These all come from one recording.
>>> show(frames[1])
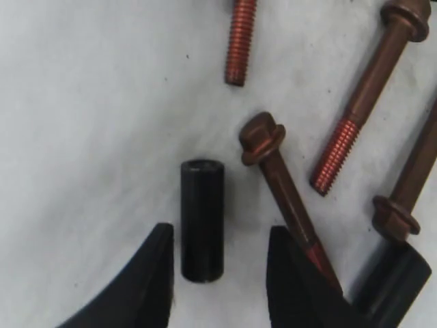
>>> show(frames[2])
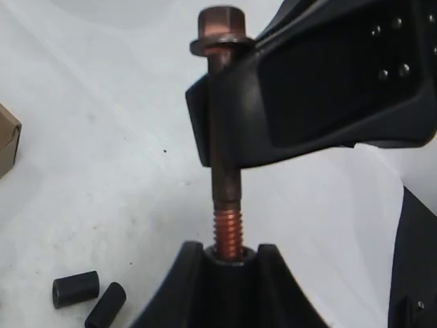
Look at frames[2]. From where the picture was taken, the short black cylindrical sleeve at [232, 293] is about 10 centimeters away.
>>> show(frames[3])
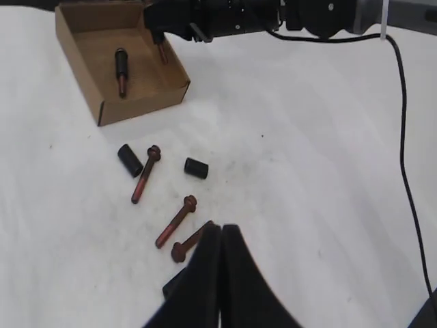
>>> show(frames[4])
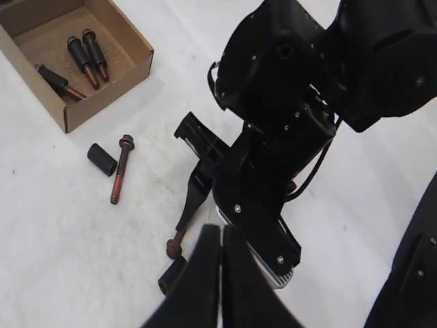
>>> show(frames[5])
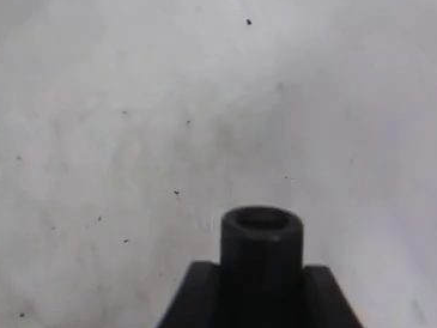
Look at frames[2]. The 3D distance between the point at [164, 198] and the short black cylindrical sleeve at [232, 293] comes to 25 centimeters.
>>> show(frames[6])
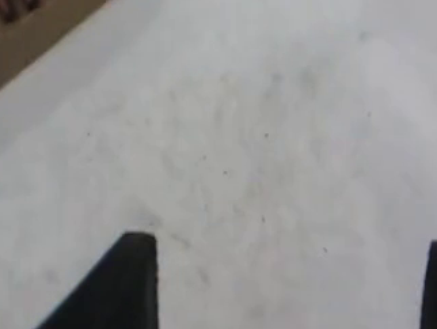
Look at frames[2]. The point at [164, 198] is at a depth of 35 centimeters.
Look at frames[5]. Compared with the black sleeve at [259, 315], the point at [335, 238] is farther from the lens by 19 centimeters.
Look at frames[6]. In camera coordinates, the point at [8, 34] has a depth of 32 centimeters.
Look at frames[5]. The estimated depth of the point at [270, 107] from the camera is 31 centimeters.
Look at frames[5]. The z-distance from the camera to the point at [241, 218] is 12 centimeters.
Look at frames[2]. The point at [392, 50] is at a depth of 11 centimeters.
